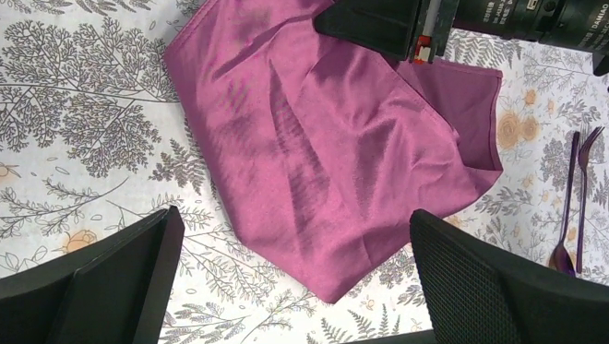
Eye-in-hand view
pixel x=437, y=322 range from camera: 12 cm
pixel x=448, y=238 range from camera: 11 cm
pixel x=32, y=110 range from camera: 25 cm
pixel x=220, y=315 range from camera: 33 cm
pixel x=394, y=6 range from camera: 27 cm
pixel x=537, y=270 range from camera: 9 cm
